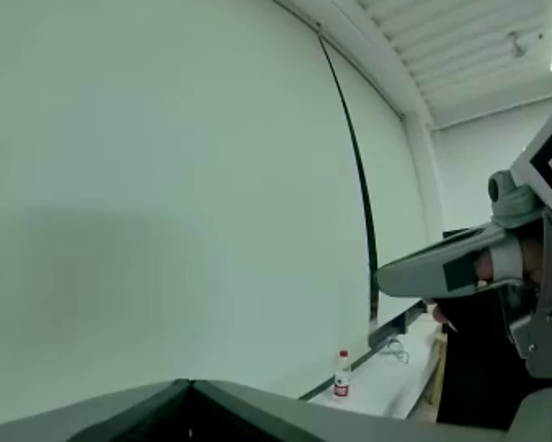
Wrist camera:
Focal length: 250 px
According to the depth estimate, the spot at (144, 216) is 19 inches from the camera.
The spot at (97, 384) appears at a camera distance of 12 inches.
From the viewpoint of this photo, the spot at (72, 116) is 15 inches away.
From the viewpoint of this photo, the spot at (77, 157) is 15 inches away.
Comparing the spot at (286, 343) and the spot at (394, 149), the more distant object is the spot at (394, 149).
